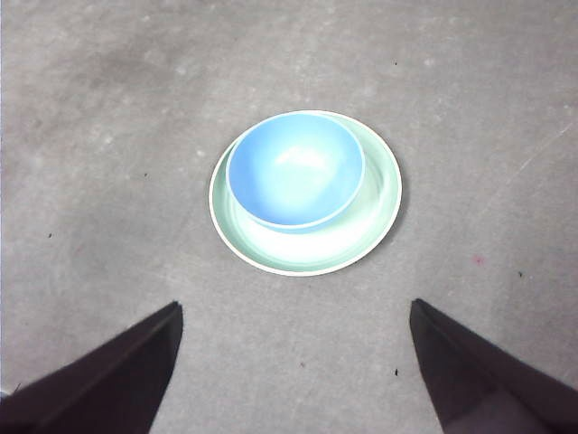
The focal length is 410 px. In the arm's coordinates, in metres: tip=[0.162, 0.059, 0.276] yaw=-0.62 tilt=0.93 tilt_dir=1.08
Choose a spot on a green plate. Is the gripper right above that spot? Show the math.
Green plate: pixel (321, 250)
Spot straight below the gripper: (345, 413)
Offset right in the image ≈ -0.014 m
Offset up in the image ≈ 0.146 m
Image right, in the arm's axes = (cos(yaw), sin(yaw)) = (cos(-0.62), sin(-0.62)) = (0.814, -0.581)
Image up, in the arm's axes = (-sin(yaw), cos(yaw)) = (0.581, 0.814)
Move = offset right × image right + offset up × image up = -0.014 × (0.814, -0.581) + 0.146 × (0.581, 0.814) = (0.073, 0.127) m
Target = tip + move = (0.162, 0.059) + (0.073, 0.127) = (0.235, 0.186) m
Distance to move = √(0.073² + 0.127²) = 0.146 m
Lined up (within 0.02 m)? 0.146 ≥ 0.02, so no
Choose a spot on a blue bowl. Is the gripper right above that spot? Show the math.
Blue bowl: pixel (295, 166)
Spot straight below the gripper: (345, 413)
Offset right in the image ≈ -0.041 m
Offset up in the image ≈ 0.253 m
Image right, in the arm's axes = (cos(yaw), sin(yaw)) = (cos(-0.62), sin(-0.62)) = (0.814, -0.581)
Image up, in the arm's axes = (-sin(yaw), cos(yaw)) = (0.581, 0.814)
Move = offset right × image right + offset up × image up = -0.041 × (0.814, -0.581) + 0.253 × (0.581, 0.814) = (0.114, 0.230) m
Target = tip + move = (0.162, 0.059) + (0.114, 0.230) = (0.276, 0.289) m
Distance to move = √(0.114² + 0.230²) = 0.257 m
Lined up (within 0.02 m)? 0.257 ≥ 0.02, so no
